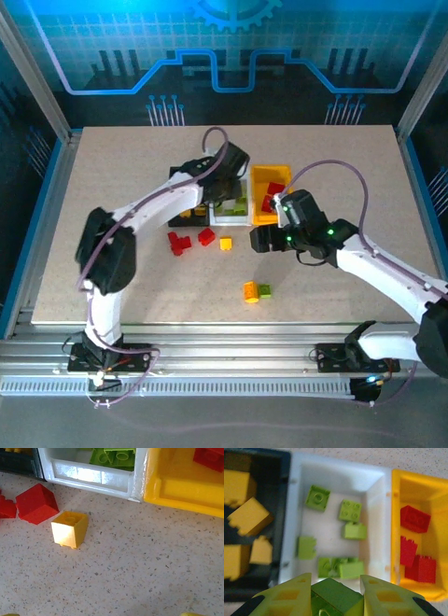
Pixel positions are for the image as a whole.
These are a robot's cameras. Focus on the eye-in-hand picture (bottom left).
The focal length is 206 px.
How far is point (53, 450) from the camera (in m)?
0.23
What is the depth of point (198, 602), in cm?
19.8
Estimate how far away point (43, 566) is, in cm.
26.4
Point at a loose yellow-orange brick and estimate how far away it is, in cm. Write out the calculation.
Position in the image: (70, 528)
Endpoints: (51, 526), (86, 532)
Span in pixels = sqrt((86 - 51)^2 + (532 - 526)^2) = 36 px
Real span ≈ 4.1 cm
Distance from the camera = focal length * real span / span in pixels = 206 * 4.1 / 36 = 23.5 cm
